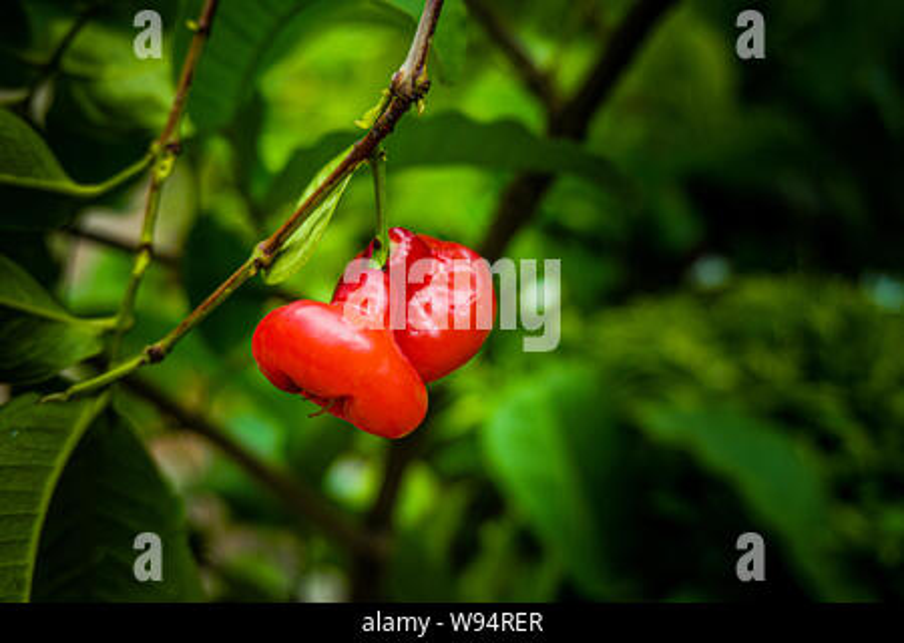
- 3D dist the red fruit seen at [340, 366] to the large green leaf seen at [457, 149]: 13 cm
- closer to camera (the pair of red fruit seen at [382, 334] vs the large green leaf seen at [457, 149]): the pair of red fruit
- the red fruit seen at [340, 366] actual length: 5 cm
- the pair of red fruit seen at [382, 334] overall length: 6 cm
